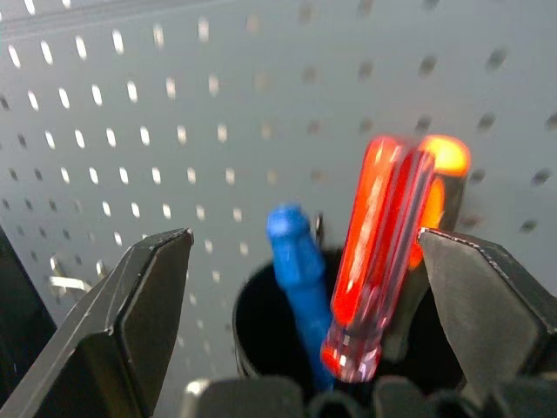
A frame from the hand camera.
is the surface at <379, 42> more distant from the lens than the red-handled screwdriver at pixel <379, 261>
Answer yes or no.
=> Yes
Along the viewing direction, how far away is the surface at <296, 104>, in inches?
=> Approximately 6.7 in
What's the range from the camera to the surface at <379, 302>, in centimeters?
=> Approximately 12.7 cm
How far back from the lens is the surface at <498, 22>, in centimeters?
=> Approximately 13.2 cm
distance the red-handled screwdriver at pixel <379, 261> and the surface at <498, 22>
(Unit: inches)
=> Approximately 4.1 in
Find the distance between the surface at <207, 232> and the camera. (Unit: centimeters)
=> Approximately 22.6 cm
